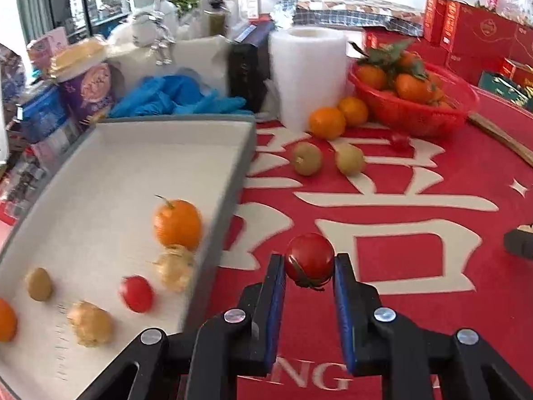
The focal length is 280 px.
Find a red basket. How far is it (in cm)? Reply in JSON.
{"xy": [418, 120], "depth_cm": 26.1}
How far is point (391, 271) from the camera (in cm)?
17.5
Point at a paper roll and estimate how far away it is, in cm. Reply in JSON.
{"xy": [308, 58], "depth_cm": 23.8}
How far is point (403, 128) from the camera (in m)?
0.281
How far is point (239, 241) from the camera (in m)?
0.191
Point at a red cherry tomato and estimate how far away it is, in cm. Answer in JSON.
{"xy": [135, 291], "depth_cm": 13.5}
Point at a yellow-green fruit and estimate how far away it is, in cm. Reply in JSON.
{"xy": [348, 156], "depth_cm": 22.9}
